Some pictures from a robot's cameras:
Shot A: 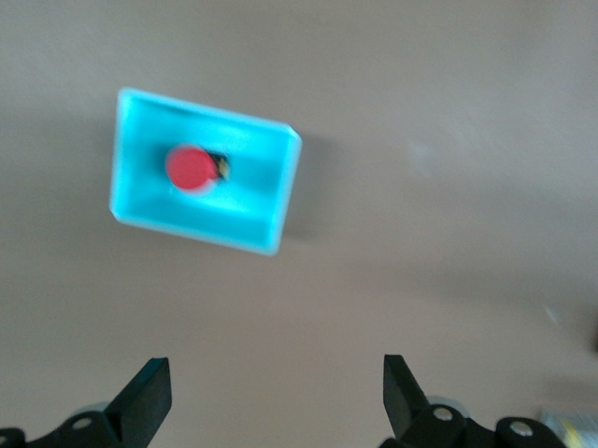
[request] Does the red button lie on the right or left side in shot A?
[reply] Left.
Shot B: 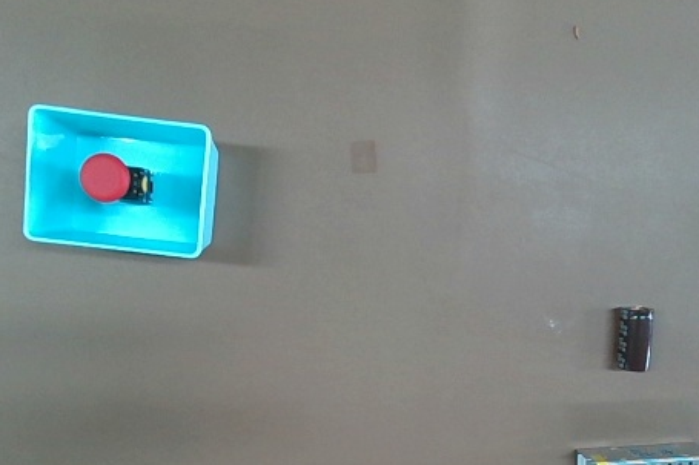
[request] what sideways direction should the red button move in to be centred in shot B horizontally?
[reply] Right.
